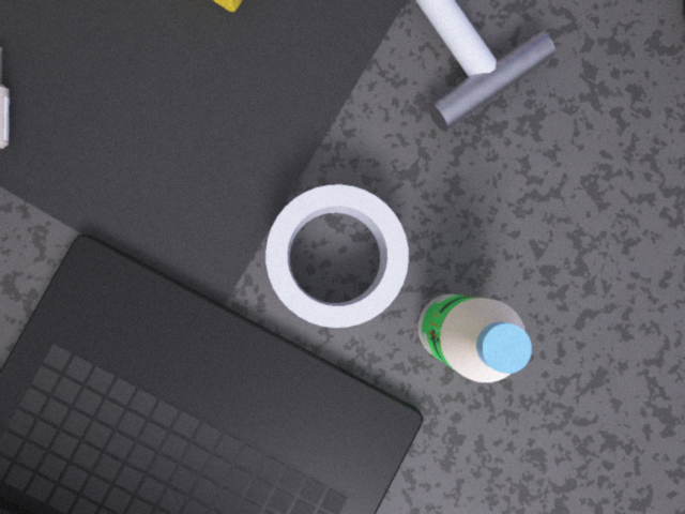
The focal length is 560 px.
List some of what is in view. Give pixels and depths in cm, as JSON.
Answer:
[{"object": "bottle", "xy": [475, 336], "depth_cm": 35.6}, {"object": "hammer", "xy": [478, 63], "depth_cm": 45.8}]

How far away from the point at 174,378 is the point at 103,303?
0.270ft

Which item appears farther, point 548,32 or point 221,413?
point 548,32

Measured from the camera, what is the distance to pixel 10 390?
442 mm

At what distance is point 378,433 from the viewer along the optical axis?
0.456 m

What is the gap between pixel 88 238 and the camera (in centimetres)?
44.9

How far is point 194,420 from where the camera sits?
17.63 inches

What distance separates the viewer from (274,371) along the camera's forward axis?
453 millimetres

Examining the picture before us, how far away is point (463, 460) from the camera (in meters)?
0.473

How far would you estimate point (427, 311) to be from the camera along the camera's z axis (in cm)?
45.7

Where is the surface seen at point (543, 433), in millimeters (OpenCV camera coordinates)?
(170, 149, 478)

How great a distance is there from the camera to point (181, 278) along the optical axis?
1.522 ft

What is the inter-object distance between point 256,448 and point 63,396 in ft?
0.513

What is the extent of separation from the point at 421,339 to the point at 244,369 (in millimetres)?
147

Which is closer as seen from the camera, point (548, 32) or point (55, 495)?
point (55, 495)

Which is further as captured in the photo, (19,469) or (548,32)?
(548,32)

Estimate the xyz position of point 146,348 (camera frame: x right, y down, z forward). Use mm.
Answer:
(-156, 73, 449)

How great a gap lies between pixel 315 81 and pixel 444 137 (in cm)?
11.9
